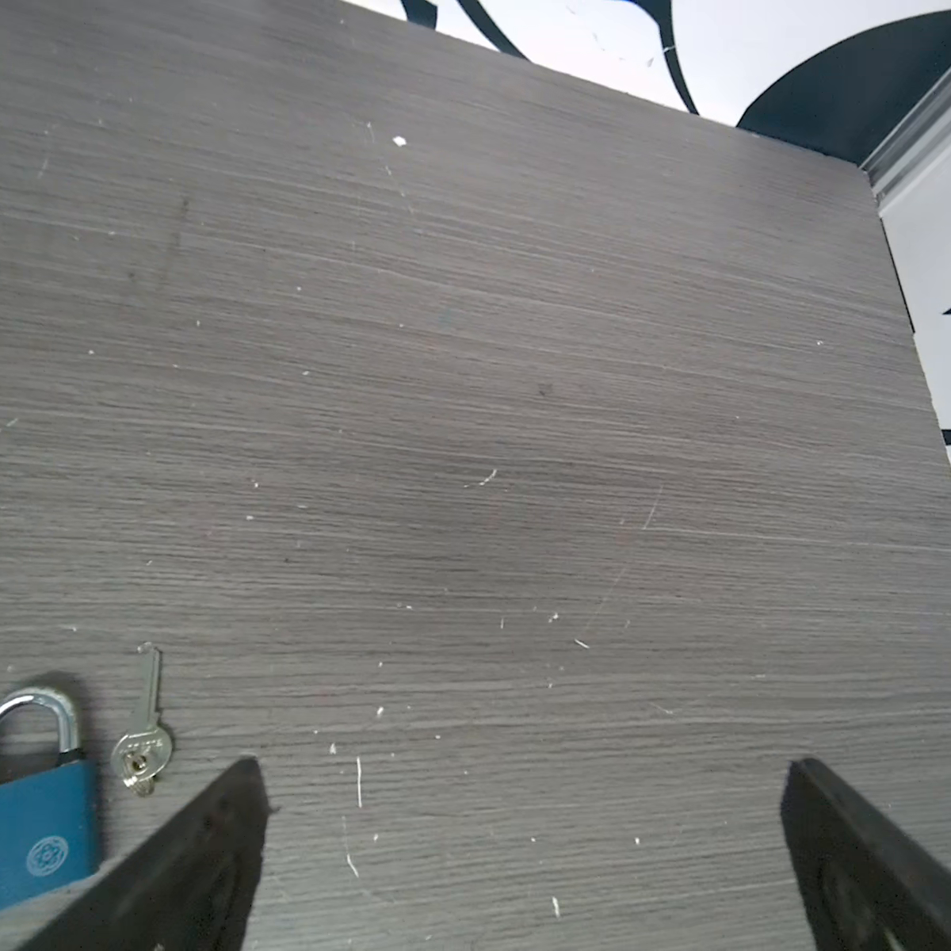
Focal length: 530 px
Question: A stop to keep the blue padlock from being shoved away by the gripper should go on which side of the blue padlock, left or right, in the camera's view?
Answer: left

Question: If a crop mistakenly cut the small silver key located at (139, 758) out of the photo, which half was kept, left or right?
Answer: right

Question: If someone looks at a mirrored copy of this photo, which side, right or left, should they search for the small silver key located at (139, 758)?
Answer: right

